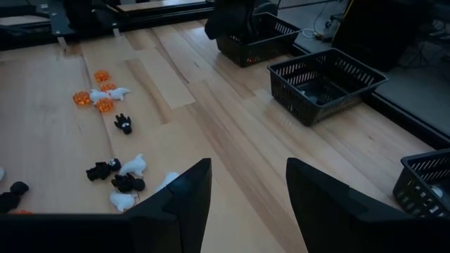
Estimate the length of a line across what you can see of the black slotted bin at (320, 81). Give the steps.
True size ~ 15.7 cm
Edges: (277, 101), (361, 62)
Size in pixels = sqrt((361 - 277)**2 + (101 - 62)**2) = 93 px
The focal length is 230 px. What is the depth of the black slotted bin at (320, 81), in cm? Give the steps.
Distance = focal length * true size / size in pixels = 230 * 15.7 / 93 = 38.8 cm
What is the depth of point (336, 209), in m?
0.065
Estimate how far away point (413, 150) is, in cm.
31.7
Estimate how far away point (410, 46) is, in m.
2.055
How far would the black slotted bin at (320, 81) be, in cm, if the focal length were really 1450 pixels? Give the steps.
Distance = focal length * true size / size in pixels = 1450 * 15.7 / 93 = 244.8 cm
